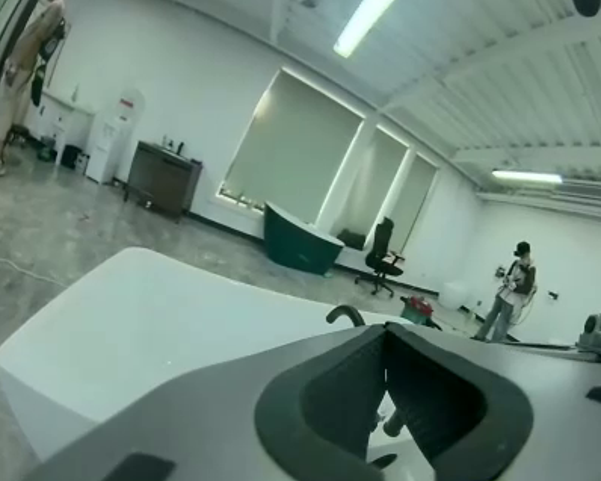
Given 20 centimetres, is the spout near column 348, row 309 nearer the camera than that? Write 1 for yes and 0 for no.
0
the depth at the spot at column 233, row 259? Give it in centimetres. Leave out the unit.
300.0
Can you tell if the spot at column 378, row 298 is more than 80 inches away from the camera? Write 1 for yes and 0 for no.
1
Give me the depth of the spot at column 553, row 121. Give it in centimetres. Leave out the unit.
137.5
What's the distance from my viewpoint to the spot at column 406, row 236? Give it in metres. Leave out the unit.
4.362
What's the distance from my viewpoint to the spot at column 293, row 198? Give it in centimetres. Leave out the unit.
398.5
